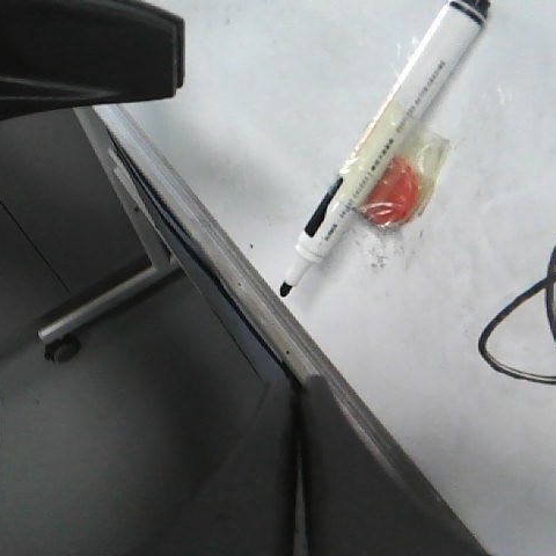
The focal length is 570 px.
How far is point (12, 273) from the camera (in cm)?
115.1
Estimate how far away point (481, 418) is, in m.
0.218
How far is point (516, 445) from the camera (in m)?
0.209
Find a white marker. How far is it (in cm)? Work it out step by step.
Pixel: (459, 22)
Opposite edges: (363, 133), (393, 153)
Size in the image = √((393 - 363)² + (153 - 133)²) = 36 px
True size ≈ 1.4 cm
Distance from the camera = focal length × true size / size in the image = 570 × 1.4 / 36 = 22.2 cm
